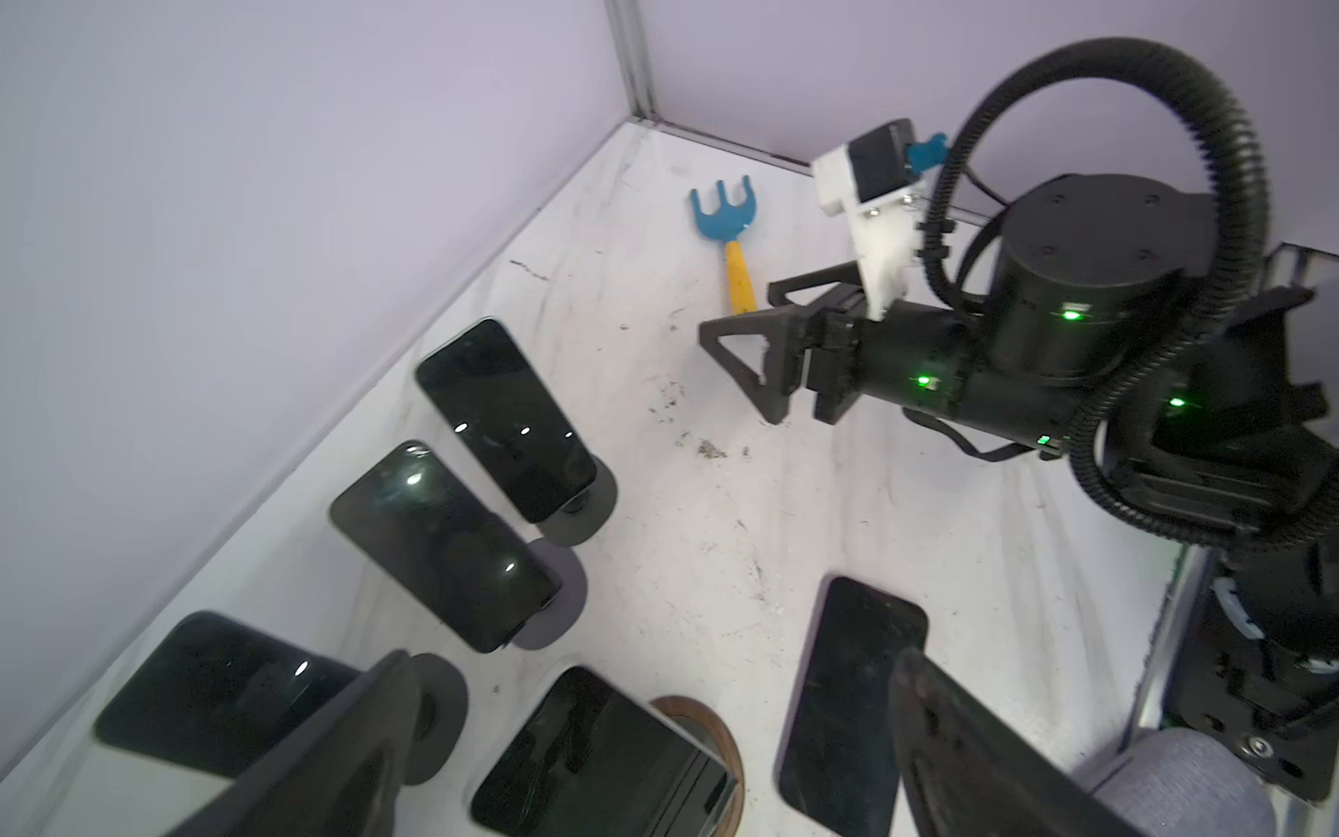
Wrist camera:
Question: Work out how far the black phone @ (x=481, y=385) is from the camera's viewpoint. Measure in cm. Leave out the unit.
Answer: 33.6

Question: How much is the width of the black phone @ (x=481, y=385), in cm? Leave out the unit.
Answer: 6.8

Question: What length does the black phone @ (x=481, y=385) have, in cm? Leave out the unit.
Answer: 14.3

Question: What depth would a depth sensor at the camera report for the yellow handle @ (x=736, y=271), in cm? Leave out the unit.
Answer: 49.8

